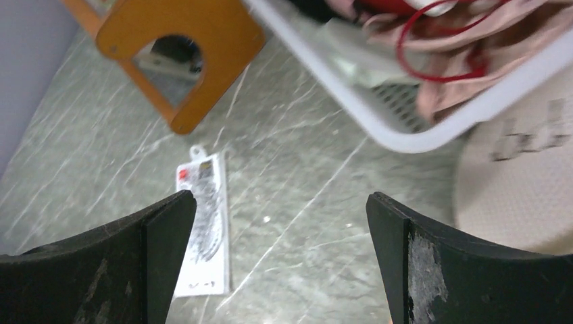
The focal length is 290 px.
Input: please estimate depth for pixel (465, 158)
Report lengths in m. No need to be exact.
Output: 0.27 metres
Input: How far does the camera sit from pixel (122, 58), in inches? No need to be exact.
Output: 12 inches
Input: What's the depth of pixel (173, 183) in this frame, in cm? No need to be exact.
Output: 42 centimetres
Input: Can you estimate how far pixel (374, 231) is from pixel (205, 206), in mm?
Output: 296 millimetres
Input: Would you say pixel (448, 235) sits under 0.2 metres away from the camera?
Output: Yes
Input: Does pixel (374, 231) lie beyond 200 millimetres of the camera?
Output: No
